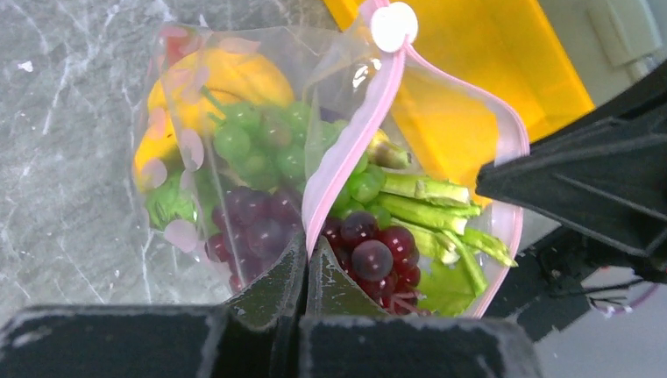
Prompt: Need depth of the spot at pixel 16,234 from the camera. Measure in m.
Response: 0.349 meters

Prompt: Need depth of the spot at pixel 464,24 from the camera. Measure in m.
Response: 0.526 meters

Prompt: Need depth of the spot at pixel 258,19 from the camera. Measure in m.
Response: 0.442 meters

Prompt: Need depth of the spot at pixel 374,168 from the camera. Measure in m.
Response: 0.219 meters

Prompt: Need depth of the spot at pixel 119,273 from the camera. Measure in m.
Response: 0.371 meters

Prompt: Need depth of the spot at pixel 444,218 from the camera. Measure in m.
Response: 0.213 meters

